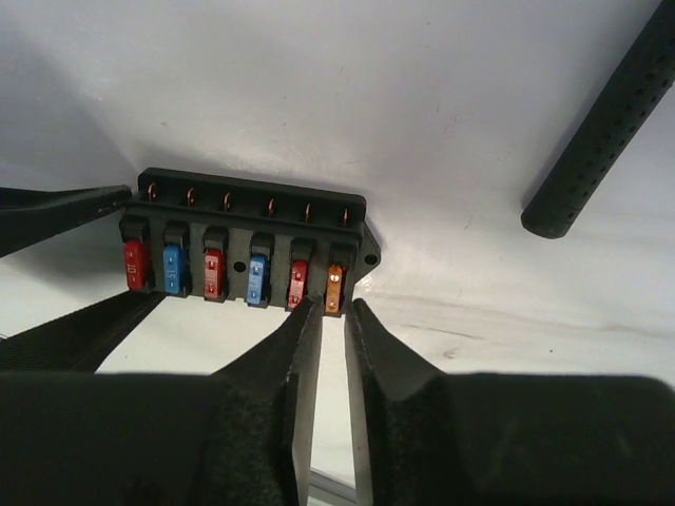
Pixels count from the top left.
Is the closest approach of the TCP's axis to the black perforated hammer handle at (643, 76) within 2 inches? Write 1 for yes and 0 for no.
0

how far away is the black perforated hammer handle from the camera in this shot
Depth: 5.3 inches.

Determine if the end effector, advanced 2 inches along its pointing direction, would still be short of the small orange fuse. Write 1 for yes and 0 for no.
0

